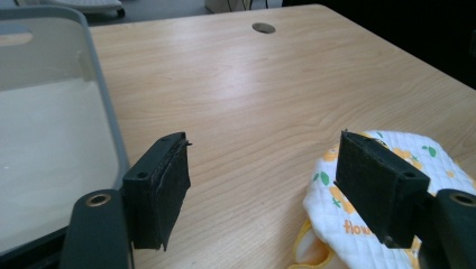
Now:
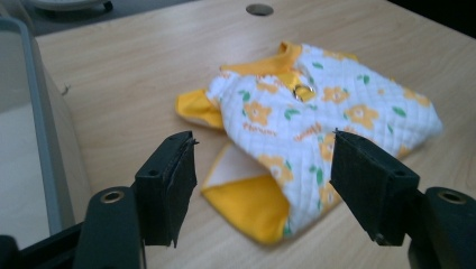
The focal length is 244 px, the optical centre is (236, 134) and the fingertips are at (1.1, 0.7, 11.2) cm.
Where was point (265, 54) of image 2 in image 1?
[265, 63]
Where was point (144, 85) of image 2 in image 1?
[162, 76]
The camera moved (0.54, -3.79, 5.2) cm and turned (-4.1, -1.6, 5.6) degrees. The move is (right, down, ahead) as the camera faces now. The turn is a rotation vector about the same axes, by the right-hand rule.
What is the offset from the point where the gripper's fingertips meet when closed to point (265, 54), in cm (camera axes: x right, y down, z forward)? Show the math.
In image 1: (265, 63)
Lens distortion: small, but there's too little parallax to triangulate reliably
Estimated depth ≈ 33.9 cm
Right of the camera = (x - centre x) × depth / focal length = (265 - 236) × 33.9 / 244 = 4.0 cm
Down from the camera = (y - centre y) × depth / focal length = (54 - 134) × 33.9 / 244 = -11.1 cm
From the fingertips = (right, down, depth) - fingertips = (4.0, -11.1, 33.9) - (1.1, 0.7, 11.2) = (2.9, -11.8, 22.7) cm
Between the fingers? no
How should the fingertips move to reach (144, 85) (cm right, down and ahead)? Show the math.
In image 1: (162, 76)
Lens distortion: small
Corrected for the turn = (162, 76) rotated by (4.1, 1.6, -5.6) degrees = (162, 65)
Parallax in y = 65 - 85 = -20 px
Pixels from centre = 65 - 134 = -69 px
Depth = (focal length × move down - pixels from centre × move ahead) / parallax = (244 × (-3.79) - (-69) × 5.2) / (-20) = (-924.76 - (-358.8)) / (-20) = -565.96 / (-20) = 28.3 cm
Right of the camera ≈ -10.8 cm
Down from the camera ≈ -5.6 cm
From the fingertips = (right, down, depth) - fingertips = (-10.8, -5.6, 28.3) - (1.1, 0.7, 11.2) = (-11.9, -6.3, 17.1) cm
Between the fingers? no
